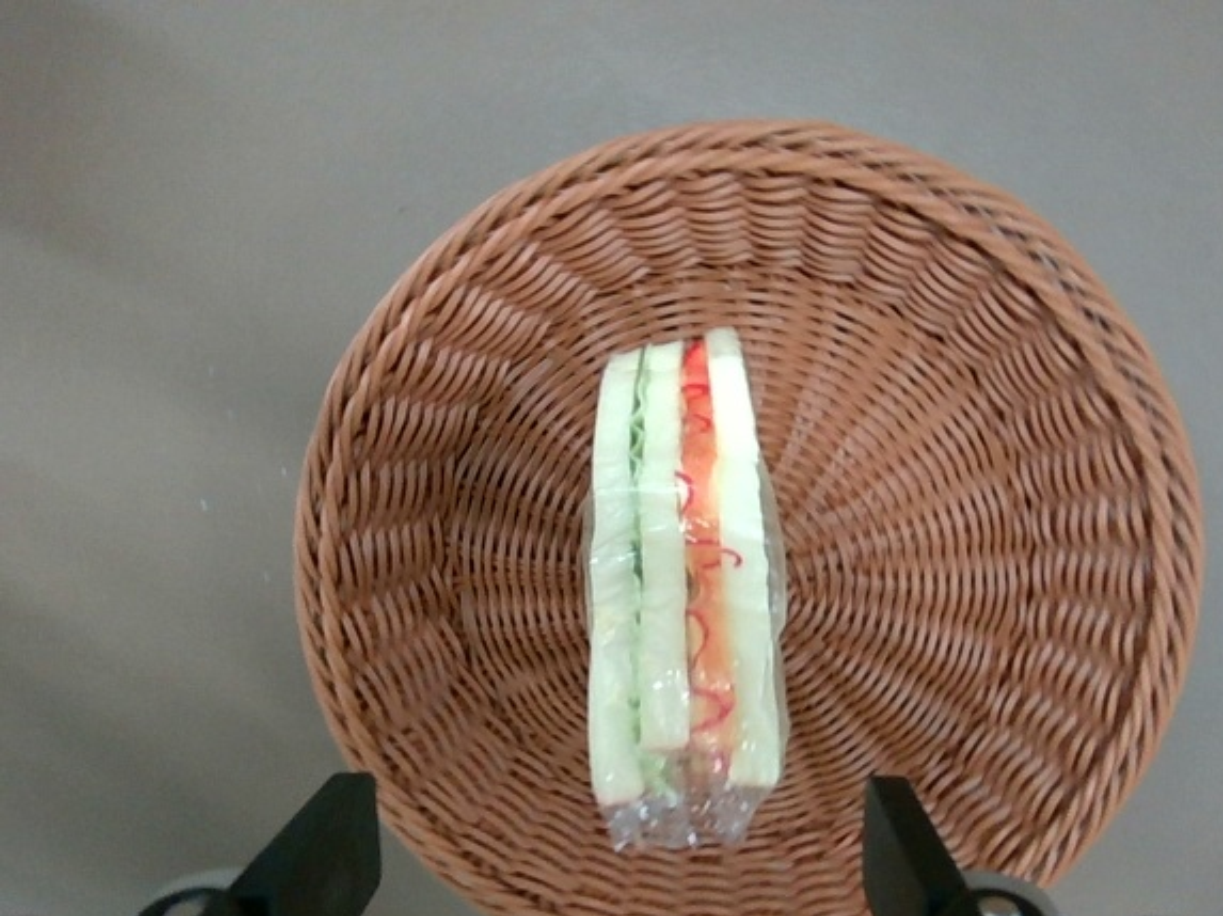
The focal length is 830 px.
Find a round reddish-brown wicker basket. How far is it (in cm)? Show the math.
Position in the image: (974, 443)
Endpoints: (342, 745), (1149, 354)
Apparent size = √((1149 − 342)² + (745 − 354)²) = 897 px
Physical size ≈ 28.8 cm
Distance = focal length × physical size ÷ apparent size = 830 × 28.8 ÷ 897 = 26.6 cm
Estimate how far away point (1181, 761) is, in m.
0.332
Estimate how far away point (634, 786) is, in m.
0.197
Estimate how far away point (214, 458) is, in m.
0.320
